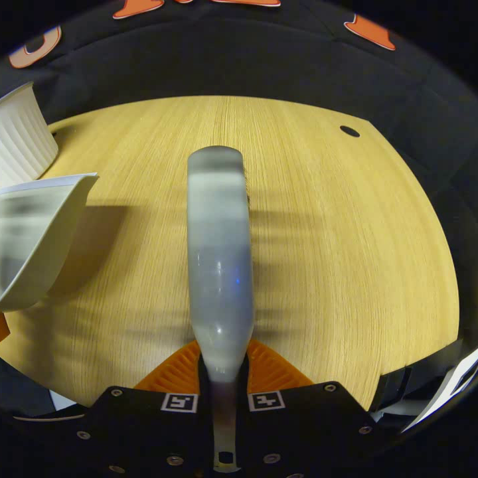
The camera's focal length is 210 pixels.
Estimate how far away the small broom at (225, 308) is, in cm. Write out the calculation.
Actual span: about 3.2 cm
Edges: (191, 310), (253, 308)
Span in the image = sqrt((253 - 191)^2 + (310 - 308)^2) = 62 px
Depth = focal length * actual span / span in the image = 210 * 3.2 / 62 = 10.8 cm
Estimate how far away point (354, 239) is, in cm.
19.5
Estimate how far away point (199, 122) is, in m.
0.304
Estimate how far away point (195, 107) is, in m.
0.338
